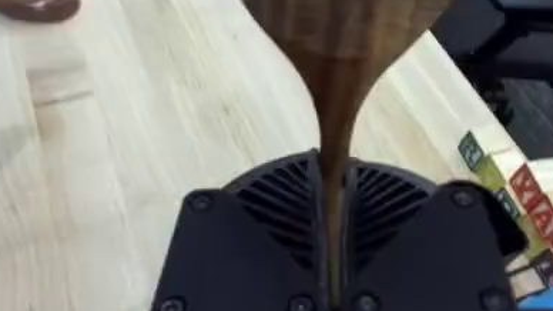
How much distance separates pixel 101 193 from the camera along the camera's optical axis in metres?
0.403

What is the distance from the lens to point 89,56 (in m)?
0.475

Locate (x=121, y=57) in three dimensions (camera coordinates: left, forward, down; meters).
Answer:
(0.138, 0.480, -0.088)

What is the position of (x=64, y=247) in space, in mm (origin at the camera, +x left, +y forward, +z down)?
(143, 376, 62)

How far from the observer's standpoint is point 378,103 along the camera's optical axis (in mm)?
499

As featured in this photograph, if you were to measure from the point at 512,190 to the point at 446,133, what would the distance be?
0.293ft

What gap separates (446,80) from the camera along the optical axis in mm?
533

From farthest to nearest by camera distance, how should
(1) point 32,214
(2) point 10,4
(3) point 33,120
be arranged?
(2) point 10,4 → (3) point 33,120 → (1) point 32,214

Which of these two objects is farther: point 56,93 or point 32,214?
point 56,93

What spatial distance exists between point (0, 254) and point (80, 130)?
0.356ft

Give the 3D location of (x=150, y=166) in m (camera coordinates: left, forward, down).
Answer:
(0.098, 0.422, 0.008)

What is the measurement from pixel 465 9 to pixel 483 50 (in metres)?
0.106

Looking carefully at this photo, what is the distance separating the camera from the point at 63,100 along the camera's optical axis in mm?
444

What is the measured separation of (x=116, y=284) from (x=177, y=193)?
0.259 ft

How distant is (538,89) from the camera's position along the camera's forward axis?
1859 mm

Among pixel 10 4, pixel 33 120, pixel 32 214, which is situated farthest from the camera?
pixel 10 4

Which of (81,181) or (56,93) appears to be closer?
(81,181)

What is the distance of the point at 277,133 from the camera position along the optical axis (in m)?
0.459

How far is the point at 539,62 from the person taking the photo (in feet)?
3.818

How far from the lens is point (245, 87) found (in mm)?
484

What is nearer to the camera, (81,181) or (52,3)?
(81,181)

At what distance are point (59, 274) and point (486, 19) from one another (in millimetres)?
986
